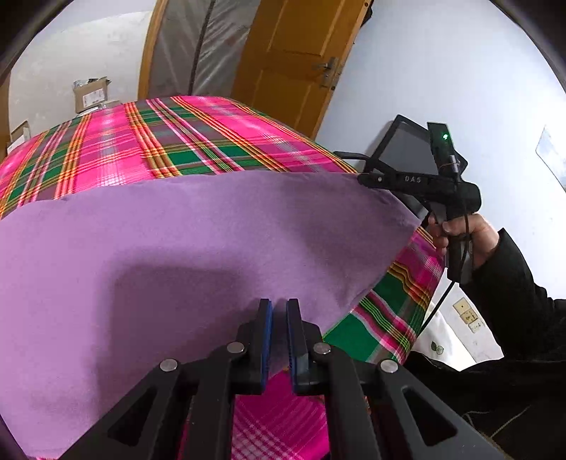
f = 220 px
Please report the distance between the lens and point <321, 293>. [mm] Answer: 154 mm.
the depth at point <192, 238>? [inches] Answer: 5.9 in.
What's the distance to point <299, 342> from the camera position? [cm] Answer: 8.3 cm.
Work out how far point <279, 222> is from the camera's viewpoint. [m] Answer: 0.192 m.
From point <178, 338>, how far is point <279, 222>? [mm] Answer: 128 mm.
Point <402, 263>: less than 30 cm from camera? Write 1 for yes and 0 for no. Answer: 1
